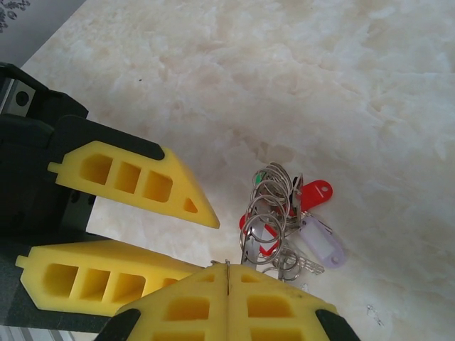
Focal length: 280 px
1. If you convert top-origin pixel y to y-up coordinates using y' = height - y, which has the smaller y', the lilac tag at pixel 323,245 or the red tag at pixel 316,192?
The lilac tag.
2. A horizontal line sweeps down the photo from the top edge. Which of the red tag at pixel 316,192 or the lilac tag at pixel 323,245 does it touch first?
The red tag.
